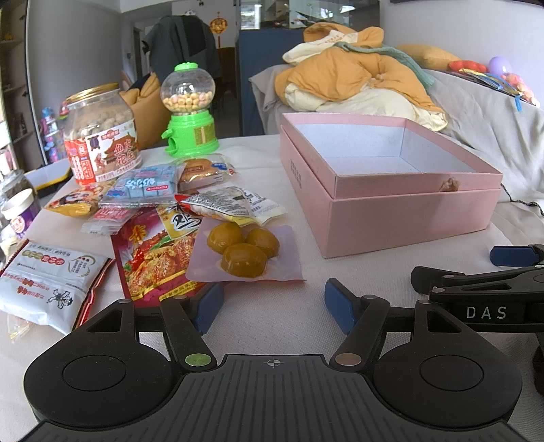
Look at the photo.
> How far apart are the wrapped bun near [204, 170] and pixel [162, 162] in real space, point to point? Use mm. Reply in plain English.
The actual distance between the wrapped bun near [204, 170] and pixel [162, 162] is close to 130 millimetres.
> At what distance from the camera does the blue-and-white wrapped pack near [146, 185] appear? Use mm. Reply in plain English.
The z-distance from the camera to the blue-and-white wrapped pack near [146, 185] is 220 millimetres.
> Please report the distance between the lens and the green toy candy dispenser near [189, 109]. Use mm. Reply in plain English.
The green toy candy dispenser near [189, 109] has a depth from the camera of 337 millimetres.
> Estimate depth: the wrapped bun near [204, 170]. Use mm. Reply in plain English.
Along the camera's viewing axis, the wrapped bun near [204, 170] is 274 millimetres out.
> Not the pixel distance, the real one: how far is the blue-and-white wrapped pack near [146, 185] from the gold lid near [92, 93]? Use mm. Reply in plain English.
Straight-line distance, the blue-and-white wrapped pack near [146, 185] to the gold lid near [92, 93]: 190 millimetres.
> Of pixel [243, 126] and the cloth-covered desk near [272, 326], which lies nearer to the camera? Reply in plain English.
Out of pixel [243, 126] and the cloth-covered desk near [272, 326], closest to the camera is the cloth-covered desk near [272, 326].
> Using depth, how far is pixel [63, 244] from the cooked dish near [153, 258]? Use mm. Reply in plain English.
The cooked dish near [153, 258] lies at a distance from pixel [63, 244] of about 128 millimetres.
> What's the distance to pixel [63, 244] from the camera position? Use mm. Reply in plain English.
Seen from the camera, pixel [63, 244] lies at a depth of 195 millimetres.
